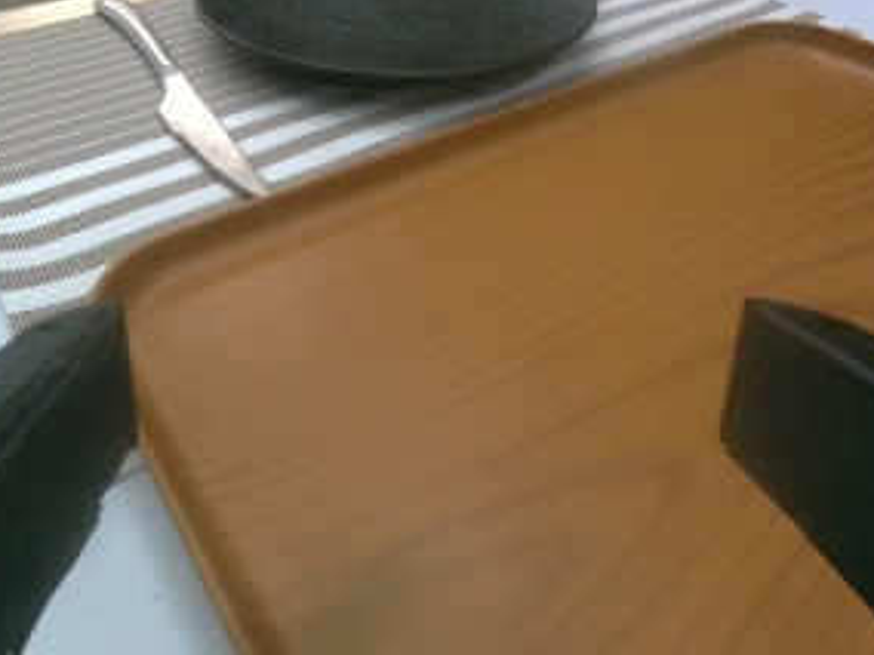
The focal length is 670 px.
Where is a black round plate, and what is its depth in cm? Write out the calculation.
Location: (364, 1)
Edges: (198, 3), (595, 3)
Apparent span = 595 - 198 = 397 px
True span ≈ 20.1 cm
Distance from the camera = focal length × true span / apparent span = 670 × 20.1 / 397 = 33.9 cm
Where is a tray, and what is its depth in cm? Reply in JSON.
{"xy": [432, 336], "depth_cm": 20.0}
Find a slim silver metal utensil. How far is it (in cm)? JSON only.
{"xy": [192, 124], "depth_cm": 28.9}
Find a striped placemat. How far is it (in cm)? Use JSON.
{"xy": [78, 179], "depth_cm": 26.1}
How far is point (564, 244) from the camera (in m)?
0.231
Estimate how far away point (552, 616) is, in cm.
14.3
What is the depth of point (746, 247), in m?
0.231
